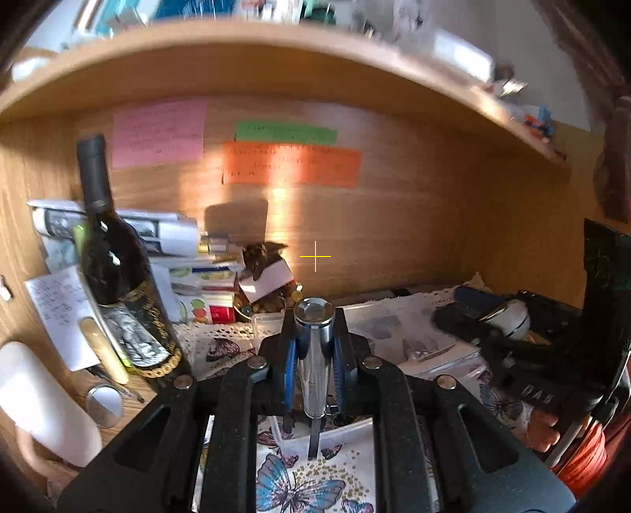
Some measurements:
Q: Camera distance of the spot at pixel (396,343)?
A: 352 millimetres
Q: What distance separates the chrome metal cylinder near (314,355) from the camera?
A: 105 millimetres
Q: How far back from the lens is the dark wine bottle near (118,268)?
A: 148 millimetres
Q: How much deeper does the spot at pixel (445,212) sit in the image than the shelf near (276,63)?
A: 327 millimetres
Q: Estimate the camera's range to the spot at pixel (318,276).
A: 441 millimetres
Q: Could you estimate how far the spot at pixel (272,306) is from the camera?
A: 335 millimetres
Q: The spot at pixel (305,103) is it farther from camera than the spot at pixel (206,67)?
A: yes
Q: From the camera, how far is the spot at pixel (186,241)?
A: 220 millimetres
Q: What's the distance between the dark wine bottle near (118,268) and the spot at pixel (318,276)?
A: 337 millimetres
